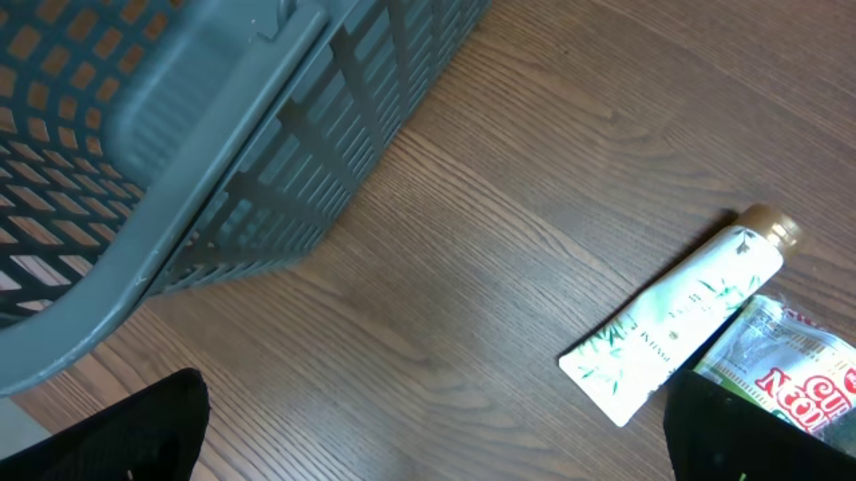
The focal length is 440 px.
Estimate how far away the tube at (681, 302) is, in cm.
35.5
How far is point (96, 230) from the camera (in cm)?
28.3
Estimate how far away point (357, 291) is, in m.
0.40
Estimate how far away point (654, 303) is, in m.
0.36
